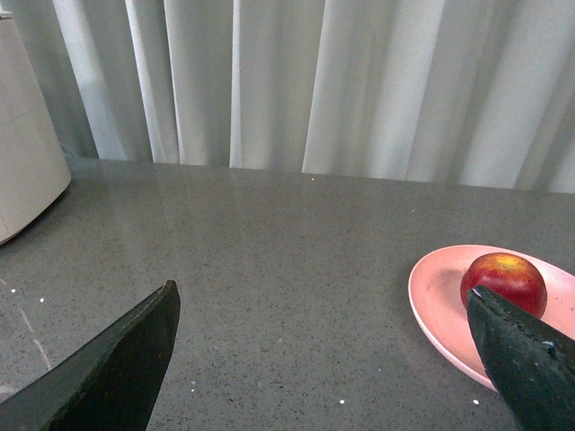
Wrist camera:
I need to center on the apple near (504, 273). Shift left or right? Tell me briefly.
Right, that's it.
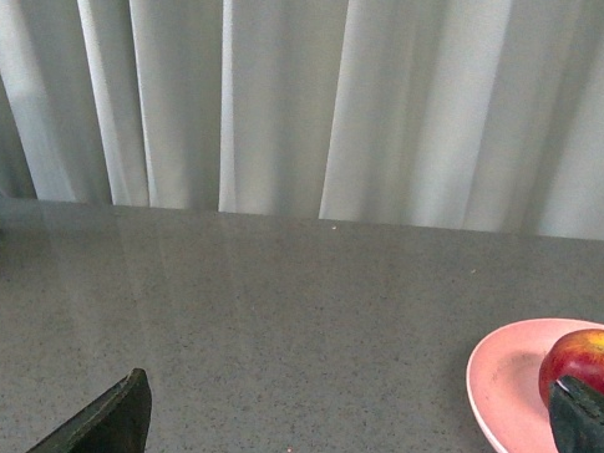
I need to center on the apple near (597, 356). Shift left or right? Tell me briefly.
Right, that's it.
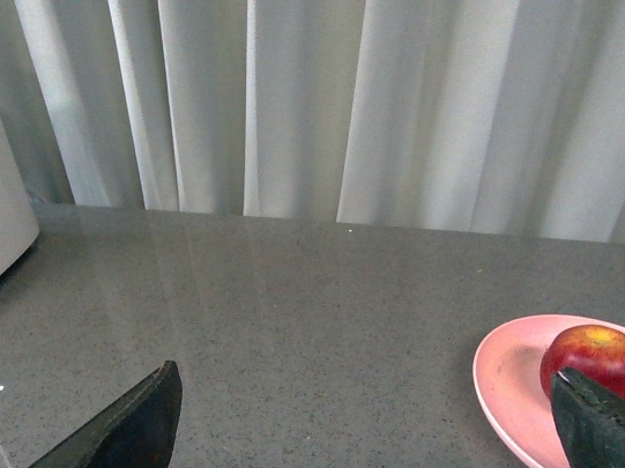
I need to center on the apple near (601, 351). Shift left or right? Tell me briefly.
Right, that's it.
